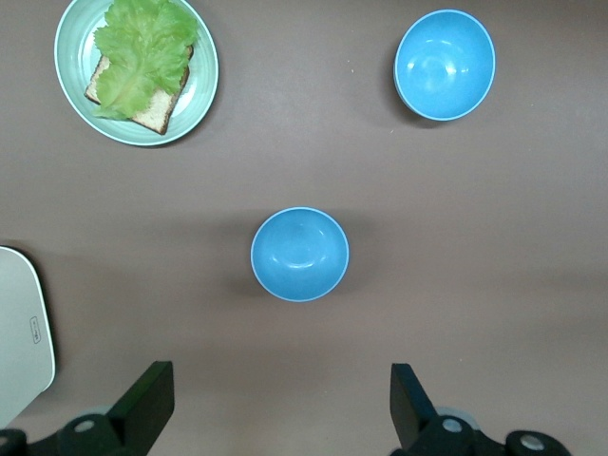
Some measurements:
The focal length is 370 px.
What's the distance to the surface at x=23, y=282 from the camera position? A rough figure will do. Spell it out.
fifty centimetres
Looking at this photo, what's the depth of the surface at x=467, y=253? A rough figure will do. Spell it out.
fifty-eight centimetres
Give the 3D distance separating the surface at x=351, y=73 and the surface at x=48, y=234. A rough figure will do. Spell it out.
forty-eight centimetres
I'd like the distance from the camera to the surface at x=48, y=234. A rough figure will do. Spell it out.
fifty-two centimetres
